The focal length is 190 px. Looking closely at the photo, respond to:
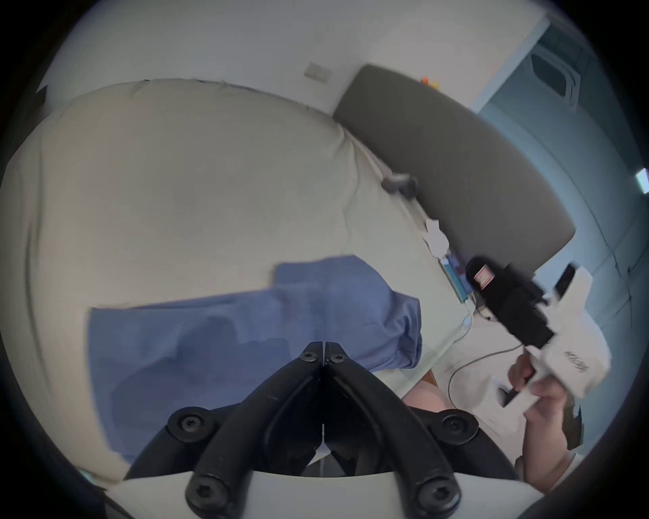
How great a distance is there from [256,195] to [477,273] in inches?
13.41

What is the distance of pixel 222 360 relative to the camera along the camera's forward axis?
0.156 m

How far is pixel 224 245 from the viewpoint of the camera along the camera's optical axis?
0.231 meters

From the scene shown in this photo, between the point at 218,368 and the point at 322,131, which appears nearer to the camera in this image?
the point at 218,368

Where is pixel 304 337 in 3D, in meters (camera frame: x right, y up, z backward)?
(-0.024, -0.088, -0.209)

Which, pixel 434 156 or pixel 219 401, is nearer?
pixel 219 401

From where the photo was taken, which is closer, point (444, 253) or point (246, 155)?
point (246, 155)

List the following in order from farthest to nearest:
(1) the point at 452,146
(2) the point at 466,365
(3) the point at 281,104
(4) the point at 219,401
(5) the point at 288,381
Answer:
1. (3) the point at 281,104
2. (2) the point at 466,365
3. (1) the point at 452,146
4. (4) the point at 219,401
5. (5) the point at 288,381

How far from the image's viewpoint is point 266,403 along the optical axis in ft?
0.174

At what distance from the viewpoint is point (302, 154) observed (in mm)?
487

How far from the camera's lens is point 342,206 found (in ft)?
1.391

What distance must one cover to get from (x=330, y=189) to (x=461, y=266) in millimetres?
570

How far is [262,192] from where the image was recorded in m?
0.323

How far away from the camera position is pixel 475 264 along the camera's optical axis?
162 mm

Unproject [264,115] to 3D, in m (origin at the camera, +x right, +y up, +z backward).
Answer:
(-0.226, 0.546, -0.568)

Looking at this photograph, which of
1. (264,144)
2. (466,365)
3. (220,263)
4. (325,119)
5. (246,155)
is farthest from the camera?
(325,119)

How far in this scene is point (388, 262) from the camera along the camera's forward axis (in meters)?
0.391

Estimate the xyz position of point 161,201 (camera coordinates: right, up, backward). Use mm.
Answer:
(-241, 87, -208)

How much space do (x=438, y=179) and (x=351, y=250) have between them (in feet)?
1.970

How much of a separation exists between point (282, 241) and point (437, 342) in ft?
1.194

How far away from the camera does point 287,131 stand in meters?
0.548

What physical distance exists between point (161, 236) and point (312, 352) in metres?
0.237

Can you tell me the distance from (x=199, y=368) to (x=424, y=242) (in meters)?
0.627
